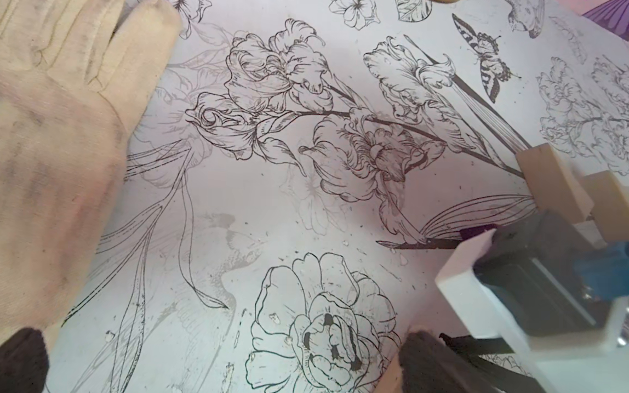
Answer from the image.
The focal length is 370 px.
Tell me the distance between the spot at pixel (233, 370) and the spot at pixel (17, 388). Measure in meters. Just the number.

0.141

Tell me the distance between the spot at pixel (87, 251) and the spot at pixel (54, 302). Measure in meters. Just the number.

0.025

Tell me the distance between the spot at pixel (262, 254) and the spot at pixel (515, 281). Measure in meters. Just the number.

0.128

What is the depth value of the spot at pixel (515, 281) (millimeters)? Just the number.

162

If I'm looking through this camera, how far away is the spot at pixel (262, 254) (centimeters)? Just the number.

23.6

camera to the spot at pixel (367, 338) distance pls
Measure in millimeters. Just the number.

262

